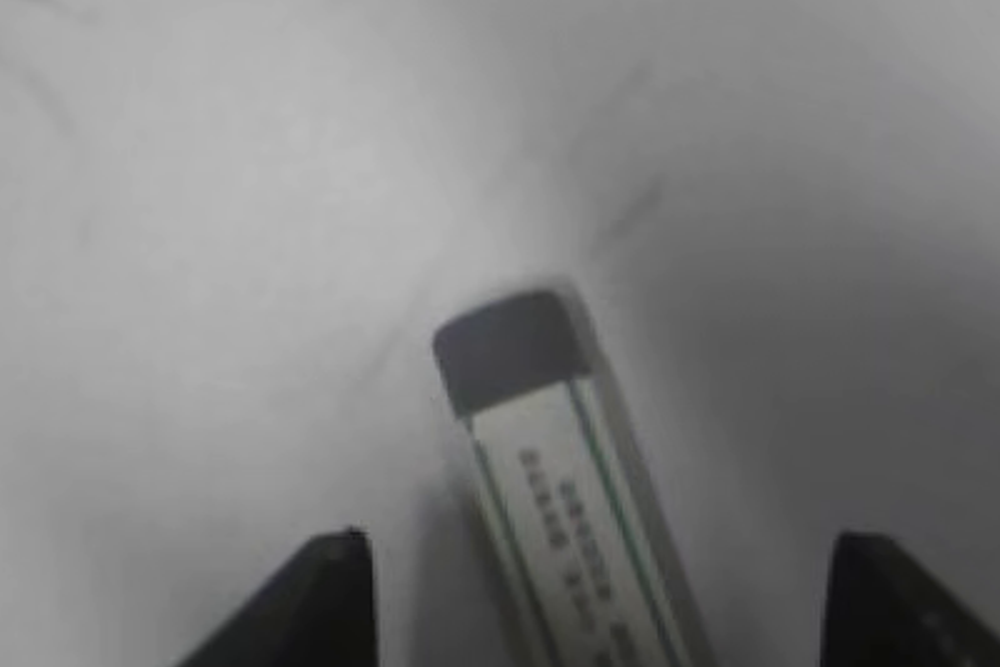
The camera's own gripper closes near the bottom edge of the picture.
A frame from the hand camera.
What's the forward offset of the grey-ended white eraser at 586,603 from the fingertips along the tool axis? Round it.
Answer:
Something like 1 centimeter.
